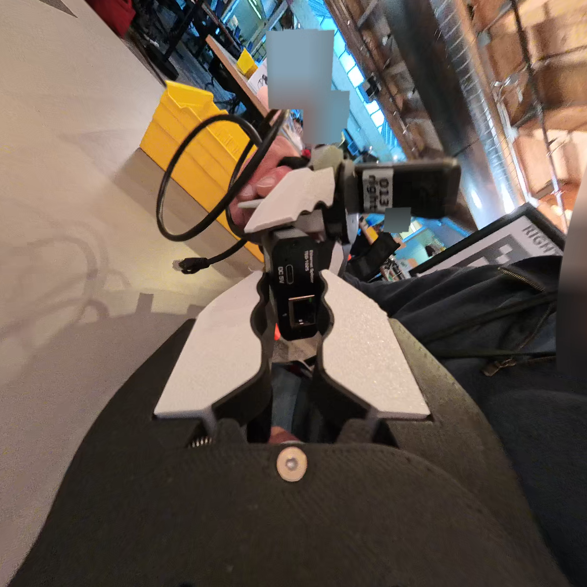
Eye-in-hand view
1. Depth of the switch at 295,304 from the viewer? Answer in a sentence.
The range from the camera to the switch at 295,304 is 4.8 inches.
2. Tell me how far into the scene the free plug at 190,263 sits, measured from the camera. Answer in a sentence.
From the viewpoint of this photo, the free plug at 190,263 is 7.3 inches away.
3. How far off is the table at 64,190 from whoever took this picture? Answer in a sentence.
The z-distance from the camera to the table at 64,190 is 9.4 inches.
